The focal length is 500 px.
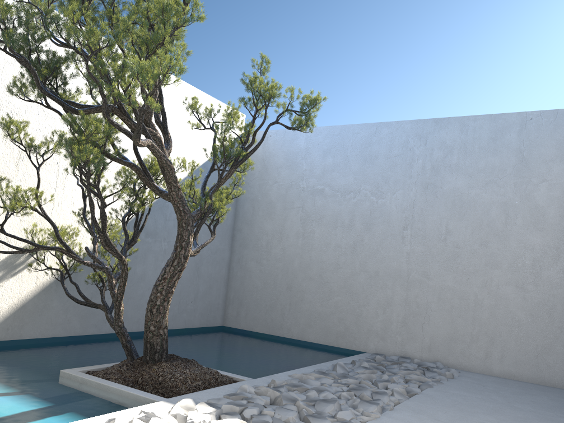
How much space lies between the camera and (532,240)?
5006 millimetres

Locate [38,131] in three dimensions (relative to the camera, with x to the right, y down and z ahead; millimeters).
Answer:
(-2188, -713, 4518)

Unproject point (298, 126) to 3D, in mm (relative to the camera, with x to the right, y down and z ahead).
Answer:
(138, -697, 4138)

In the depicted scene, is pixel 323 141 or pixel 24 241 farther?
pixel 323 141

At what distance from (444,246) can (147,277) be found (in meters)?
3.36

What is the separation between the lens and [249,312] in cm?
664

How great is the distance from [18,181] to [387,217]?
12.7 ft

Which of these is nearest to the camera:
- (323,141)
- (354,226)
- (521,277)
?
(521,277)

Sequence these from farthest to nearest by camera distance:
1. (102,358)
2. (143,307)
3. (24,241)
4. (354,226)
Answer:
(354,226) → (143,307) → (102,358) → (24,241)

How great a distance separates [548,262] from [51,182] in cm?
485

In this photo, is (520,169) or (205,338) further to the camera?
(205,338)

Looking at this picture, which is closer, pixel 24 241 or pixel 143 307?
pixel 24 241

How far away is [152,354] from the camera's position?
345 cm

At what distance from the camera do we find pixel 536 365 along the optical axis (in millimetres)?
4790

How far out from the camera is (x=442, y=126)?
5.67m

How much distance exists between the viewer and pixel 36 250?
12.1 feet

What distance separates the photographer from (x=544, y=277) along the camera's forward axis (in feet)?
16.1

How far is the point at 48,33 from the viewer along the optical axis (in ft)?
11.4

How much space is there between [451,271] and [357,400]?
2.55 metres

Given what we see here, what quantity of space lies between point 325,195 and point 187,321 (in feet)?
7.78

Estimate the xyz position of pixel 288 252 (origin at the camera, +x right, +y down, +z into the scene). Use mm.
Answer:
(81, 543, 6465)

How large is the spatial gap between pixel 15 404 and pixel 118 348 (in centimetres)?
198

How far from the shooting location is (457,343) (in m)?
5.21
